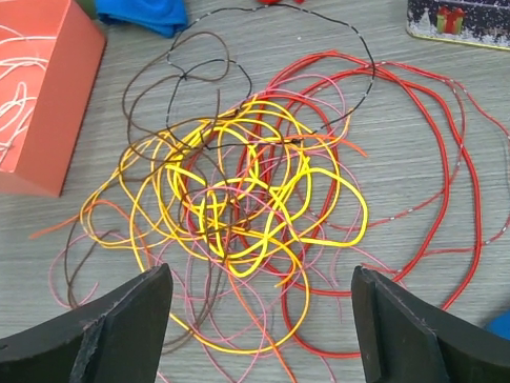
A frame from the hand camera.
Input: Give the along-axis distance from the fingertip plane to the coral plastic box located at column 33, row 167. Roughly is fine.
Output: 20 cm
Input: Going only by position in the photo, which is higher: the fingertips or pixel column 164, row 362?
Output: the fingertips
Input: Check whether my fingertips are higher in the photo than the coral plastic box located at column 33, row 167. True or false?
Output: false
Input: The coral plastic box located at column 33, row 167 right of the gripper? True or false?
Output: false
